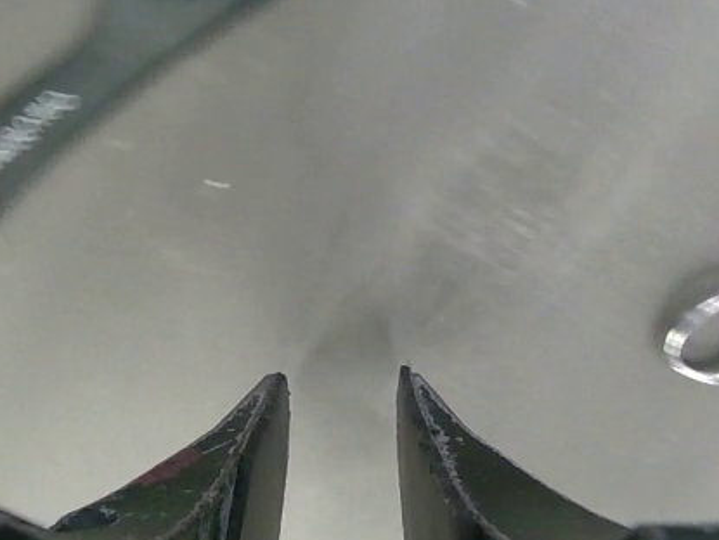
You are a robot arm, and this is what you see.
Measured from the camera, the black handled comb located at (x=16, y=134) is 14 centimeters away.
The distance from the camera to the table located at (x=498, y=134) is 15 centimeters.
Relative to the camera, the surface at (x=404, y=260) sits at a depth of 15 centimeters.
